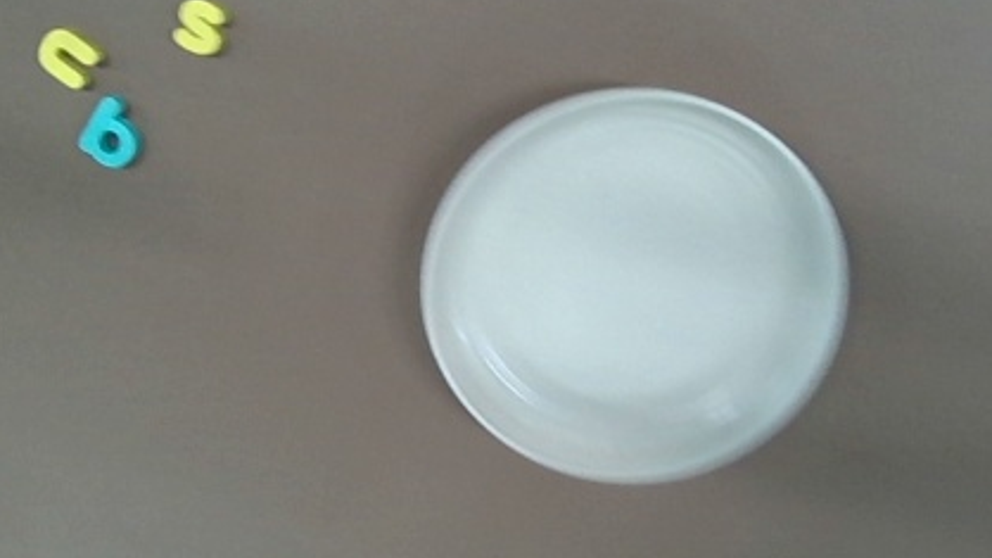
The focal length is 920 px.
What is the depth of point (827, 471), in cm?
48.9
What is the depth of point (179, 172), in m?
0.455
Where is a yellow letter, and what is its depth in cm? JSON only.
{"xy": [202, 17], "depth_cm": 42.0}
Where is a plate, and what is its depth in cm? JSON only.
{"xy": [634, 262], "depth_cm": 45.1}
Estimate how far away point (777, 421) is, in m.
0.459
